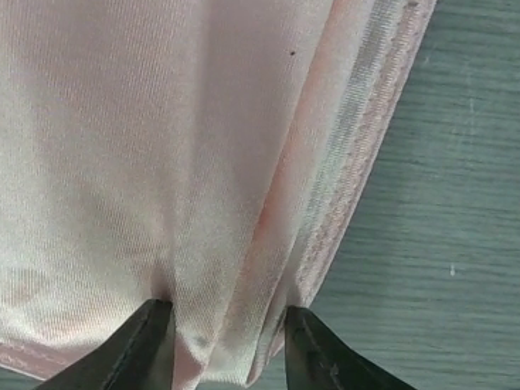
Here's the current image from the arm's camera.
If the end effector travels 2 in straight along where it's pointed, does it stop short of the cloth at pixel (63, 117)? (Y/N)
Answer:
N
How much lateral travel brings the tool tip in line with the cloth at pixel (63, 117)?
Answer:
3.6 cm to the left
